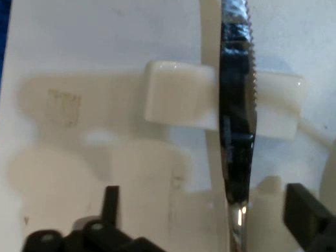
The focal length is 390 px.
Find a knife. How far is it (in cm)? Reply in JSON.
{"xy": [237, 103], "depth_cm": 19.0}
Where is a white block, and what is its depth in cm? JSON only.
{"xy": [177, 93], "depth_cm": 20.3}
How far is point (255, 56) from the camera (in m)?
0.205
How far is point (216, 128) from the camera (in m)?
0.201
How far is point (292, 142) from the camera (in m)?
0.209
